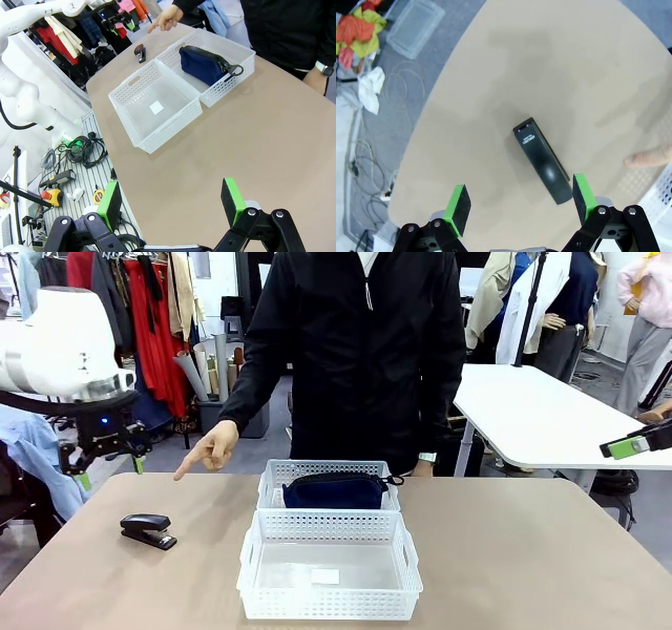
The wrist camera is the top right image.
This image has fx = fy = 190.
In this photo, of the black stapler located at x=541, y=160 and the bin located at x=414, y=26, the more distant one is the bin.
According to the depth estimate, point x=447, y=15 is 1024 millimetres from the camera.
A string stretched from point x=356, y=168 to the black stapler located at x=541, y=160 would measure 1779 millimetres.
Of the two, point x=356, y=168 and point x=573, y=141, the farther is point x=356, y=168.
